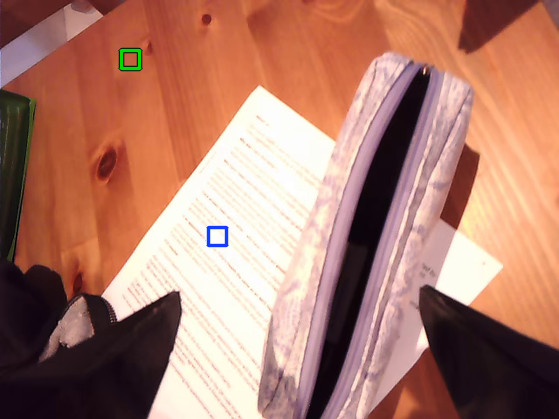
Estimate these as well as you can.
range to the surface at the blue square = 30.0 centimetres.
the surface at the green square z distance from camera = 36.9 centimetres.
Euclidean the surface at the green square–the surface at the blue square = 19.8 centimetres.
